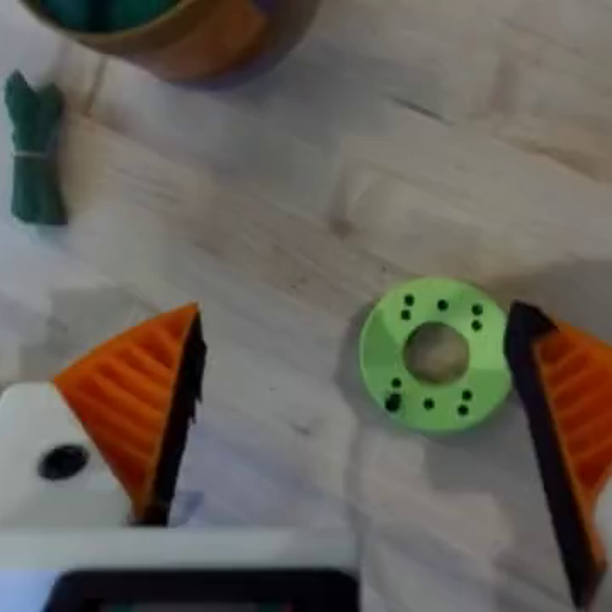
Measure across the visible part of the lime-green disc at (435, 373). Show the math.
True size ≈ 8.7 cm
Endpoints: (427, 277), (440, 432)
Size in the image = sqrt((440 - 427)^2 + (432 - 277)^2) = 156 px
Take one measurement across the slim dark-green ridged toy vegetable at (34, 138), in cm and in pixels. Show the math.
True size ≈ 8.7 cm
Endpoints: (34, 90), (36, 223)
Size in the image = sqrt((36 - 34)^2 + (223 - 90)^2) = 133 px
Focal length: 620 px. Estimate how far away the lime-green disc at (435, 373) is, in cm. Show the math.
Depth = focal length * true size / size in the image = 620 * 8.7 / 156 = 34.6 cm
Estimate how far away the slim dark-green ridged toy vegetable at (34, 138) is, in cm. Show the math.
Depth = focal length * true size / size in the image = 620 * 8.7 / 133 = 40.6 cm
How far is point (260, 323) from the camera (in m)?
0.392
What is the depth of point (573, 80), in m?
0.351
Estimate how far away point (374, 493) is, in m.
0.375
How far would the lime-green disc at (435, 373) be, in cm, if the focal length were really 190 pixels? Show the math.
Depth = focal length * true size / size in the image = 190 * 8.7 / 156 = 10.6 cm
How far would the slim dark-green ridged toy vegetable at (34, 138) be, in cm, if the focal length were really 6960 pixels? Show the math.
Depth = focal length * true size / size in the image = 6960 * 8.7 / 133 = 455.3 cm
